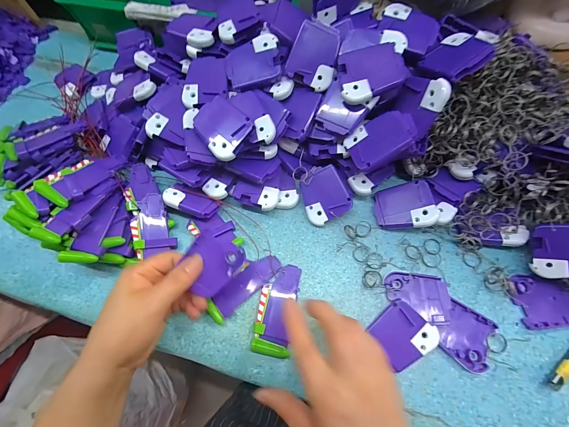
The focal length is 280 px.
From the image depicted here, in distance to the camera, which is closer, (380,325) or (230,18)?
(380,325)

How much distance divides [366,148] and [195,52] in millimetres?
236

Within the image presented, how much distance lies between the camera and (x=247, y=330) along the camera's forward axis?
290mm

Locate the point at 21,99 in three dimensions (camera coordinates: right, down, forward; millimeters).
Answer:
(-403, -175, 430)

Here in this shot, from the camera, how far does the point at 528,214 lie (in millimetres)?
289

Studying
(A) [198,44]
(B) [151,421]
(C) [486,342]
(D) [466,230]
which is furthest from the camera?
(B) [151,421]

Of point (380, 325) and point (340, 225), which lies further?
point (340, 225)

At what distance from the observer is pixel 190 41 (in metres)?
0.334

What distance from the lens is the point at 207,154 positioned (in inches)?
11.82

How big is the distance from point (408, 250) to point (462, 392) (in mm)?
138

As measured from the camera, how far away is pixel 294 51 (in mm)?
298

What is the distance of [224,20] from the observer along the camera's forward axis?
32.8cm

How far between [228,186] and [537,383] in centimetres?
35.8

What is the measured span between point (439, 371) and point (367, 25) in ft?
1.198

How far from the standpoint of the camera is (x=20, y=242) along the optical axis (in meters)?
0.343

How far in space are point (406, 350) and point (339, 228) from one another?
0.139m

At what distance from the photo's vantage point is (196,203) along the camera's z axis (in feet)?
1.071

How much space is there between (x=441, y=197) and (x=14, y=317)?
0.717m

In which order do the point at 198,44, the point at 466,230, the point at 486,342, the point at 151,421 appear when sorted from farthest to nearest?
the point at 151,421 → the point at 198,44 → the point at 466,230 → the point at 486,342

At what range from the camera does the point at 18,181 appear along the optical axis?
33.1cm

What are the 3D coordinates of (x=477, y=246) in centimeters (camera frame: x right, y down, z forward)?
(20.5, 3.5, 29.9)

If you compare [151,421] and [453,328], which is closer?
[453,328]

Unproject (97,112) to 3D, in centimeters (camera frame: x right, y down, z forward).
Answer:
(-25.2, -13.5, 37.7)
